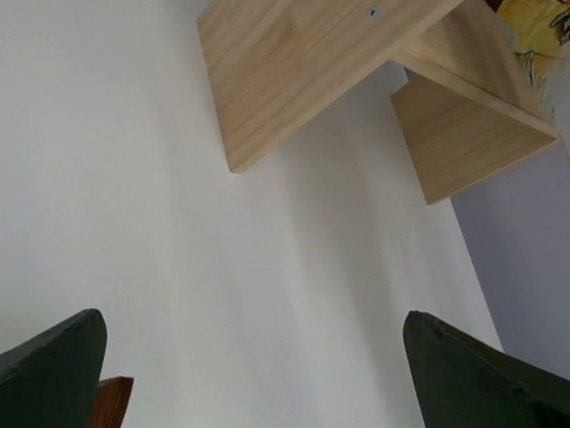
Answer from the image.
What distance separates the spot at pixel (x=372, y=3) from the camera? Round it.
~17 in
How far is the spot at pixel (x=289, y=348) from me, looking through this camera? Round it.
~19 in
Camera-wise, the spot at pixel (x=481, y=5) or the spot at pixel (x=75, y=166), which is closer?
the spot at pixel (x=75, y=166)
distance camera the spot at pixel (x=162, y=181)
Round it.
~19 in
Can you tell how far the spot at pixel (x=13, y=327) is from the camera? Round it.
~13 in
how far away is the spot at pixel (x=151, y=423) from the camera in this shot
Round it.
~15 in
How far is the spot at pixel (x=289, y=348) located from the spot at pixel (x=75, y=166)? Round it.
~10 in
